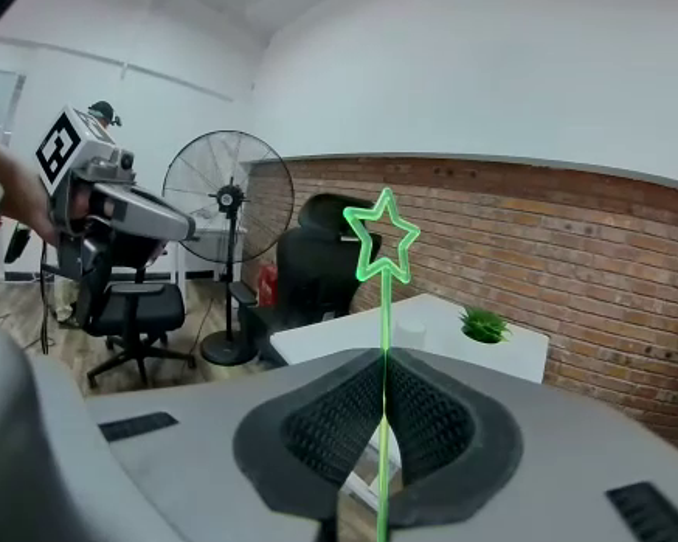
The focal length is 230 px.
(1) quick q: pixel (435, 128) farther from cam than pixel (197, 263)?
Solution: No
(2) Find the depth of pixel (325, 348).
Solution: 0.612 m
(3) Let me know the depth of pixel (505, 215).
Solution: 0.824 m
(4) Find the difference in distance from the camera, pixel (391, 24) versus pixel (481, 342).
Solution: 0.447 m
